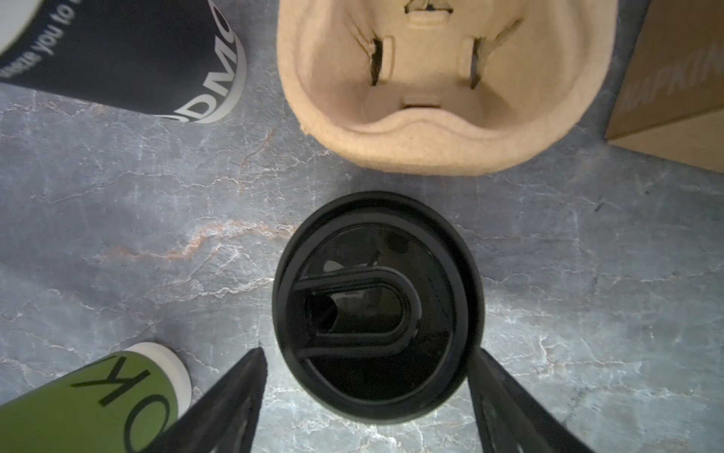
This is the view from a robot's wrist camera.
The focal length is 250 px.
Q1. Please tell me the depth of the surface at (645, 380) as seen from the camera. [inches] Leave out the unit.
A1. 5.3

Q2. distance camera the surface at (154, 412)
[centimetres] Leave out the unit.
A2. 15.2

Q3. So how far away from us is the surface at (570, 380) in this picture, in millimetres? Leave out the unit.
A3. 140

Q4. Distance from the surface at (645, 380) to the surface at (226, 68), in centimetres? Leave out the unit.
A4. 27.3

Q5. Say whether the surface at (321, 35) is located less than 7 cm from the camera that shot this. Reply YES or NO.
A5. NO.

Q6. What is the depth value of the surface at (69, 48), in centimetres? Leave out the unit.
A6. 8.0

